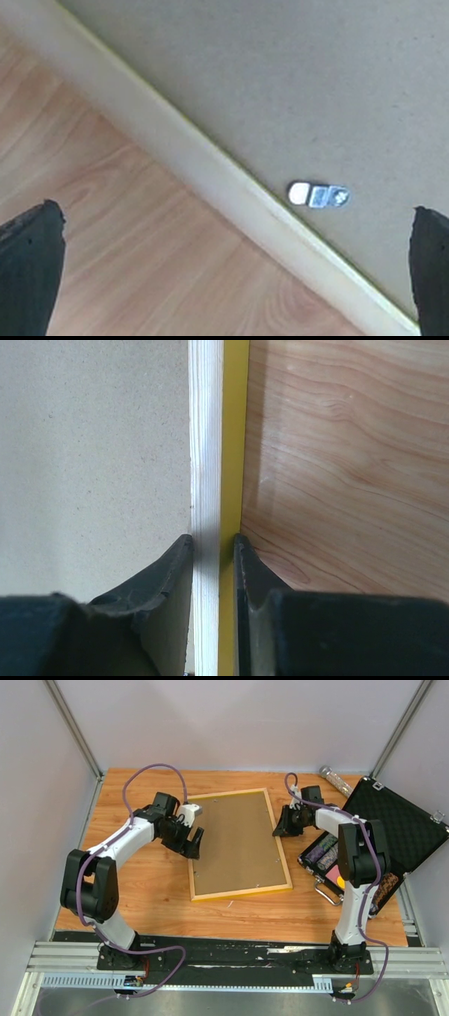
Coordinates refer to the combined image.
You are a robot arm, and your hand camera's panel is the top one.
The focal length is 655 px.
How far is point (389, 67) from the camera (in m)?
0.225
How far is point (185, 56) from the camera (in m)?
0.206
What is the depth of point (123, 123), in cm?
20.9
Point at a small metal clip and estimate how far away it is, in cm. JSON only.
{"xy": [319, 194], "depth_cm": 23.4}
